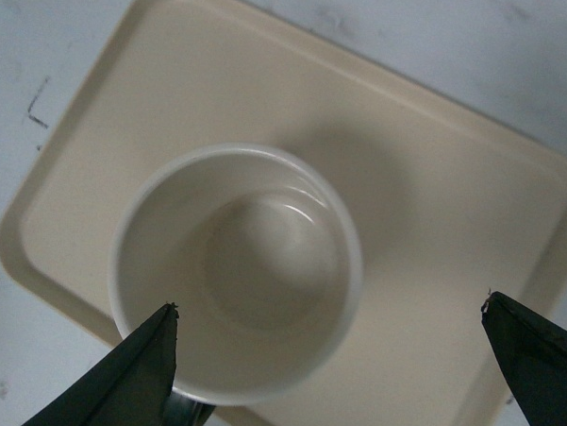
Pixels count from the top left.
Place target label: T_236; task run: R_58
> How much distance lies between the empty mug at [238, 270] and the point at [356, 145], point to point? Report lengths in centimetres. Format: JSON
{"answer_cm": 10.0}
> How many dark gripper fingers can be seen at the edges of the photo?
There are two gripper fingers visible.
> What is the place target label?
T_236
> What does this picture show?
A robot gripper's dark fingers are near an empty, round, cream-coloured container on a beige tray, which rests on a pale surface.
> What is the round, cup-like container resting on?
It is resting on a beige tray.
